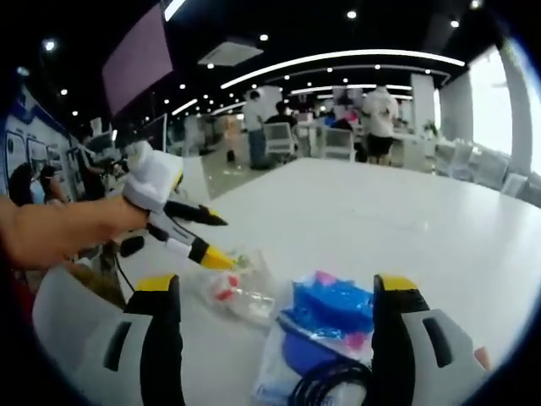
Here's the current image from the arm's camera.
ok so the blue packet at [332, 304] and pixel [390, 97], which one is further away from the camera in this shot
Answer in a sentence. When the blue packet at [332, 304] and pixel [390, 97] are compared by camera distance, the farther is pixel [390, 97].
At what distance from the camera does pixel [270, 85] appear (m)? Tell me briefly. In camera coordinates, pixel [270, 85] has a depth of 5.08 m.
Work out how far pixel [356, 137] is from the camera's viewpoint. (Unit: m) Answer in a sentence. Seen from the camera, pixel [356, 137] lies at a depth of 2.33 m.
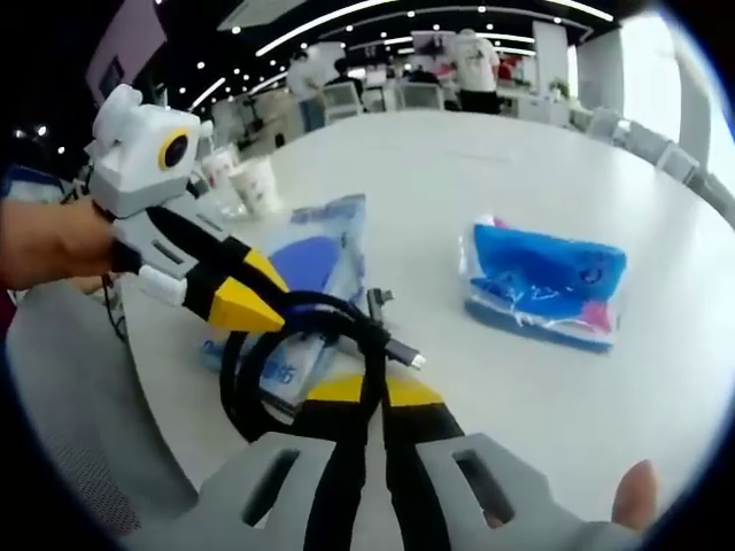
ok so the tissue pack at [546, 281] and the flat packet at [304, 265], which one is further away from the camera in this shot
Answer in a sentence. When the tissue pack at [546, 281] and the flat packet at [304, 265] are compared by camera distance, the farther is the flat packet.
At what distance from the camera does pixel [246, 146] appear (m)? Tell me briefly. In camera coordinates, pixel [246, 146] has a depth of 4.14 m.
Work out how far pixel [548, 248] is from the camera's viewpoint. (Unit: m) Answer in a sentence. Seen from the camera, pixel [548, 248] lies at a depth of 0.15 m.
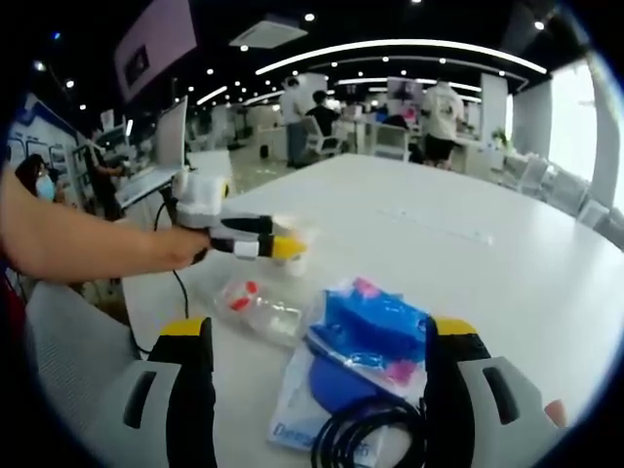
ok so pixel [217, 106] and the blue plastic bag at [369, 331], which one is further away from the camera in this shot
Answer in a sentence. When pixel [217, 106] and the blue plastic bag at [369, 331] are compared by camera distance, the farther is pixel [217, 106].
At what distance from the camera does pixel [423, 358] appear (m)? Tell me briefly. In camera coordinates, pixel [423, 358] has a depth of 0.16 m.
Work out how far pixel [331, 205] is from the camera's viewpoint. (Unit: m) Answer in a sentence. Seen from the camera, pixel [331, 205] lies at a depth of 0.56 m.
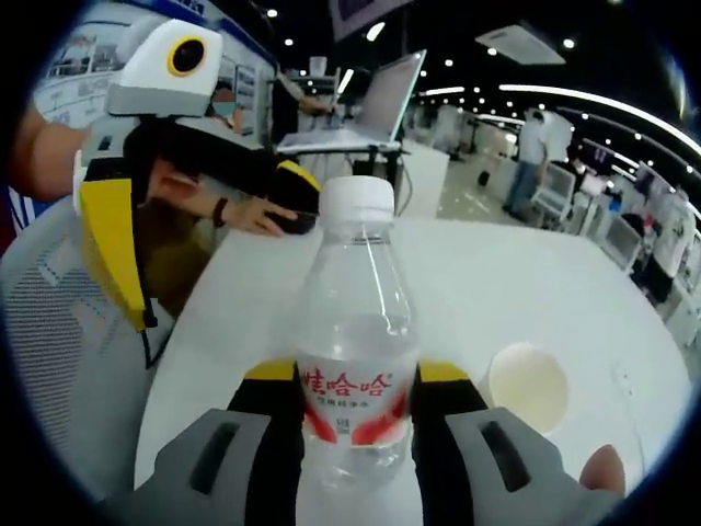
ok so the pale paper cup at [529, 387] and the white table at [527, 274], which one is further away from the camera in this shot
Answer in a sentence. When the pale paper cup at [529, 387] and the white table at [527, 274] are compared by camera distance, the farther is the white table.
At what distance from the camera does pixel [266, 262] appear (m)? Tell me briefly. In camera coordinates, pixel [266, 262] has a depth of 0.32 m.
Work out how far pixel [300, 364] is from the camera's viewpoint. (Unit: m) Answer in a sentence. Seen from the camera, pixel [300, 364] lies at a depth of 0.09 m.
